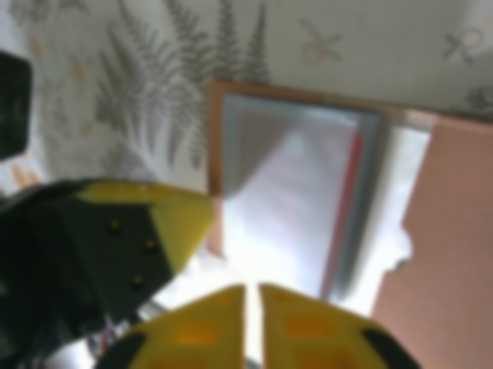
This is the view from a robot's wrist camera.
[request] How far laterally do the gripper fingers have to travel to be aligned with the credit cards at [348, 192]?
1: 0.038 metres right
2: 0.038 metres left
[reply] 1: 0.038 metres right
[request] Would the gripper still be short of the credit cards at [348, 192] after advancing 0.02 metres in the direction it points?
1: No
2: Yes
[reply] 2: Yes
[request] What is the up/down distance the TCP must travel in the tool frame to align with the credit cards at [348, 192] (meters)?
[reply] 0.019 metres up
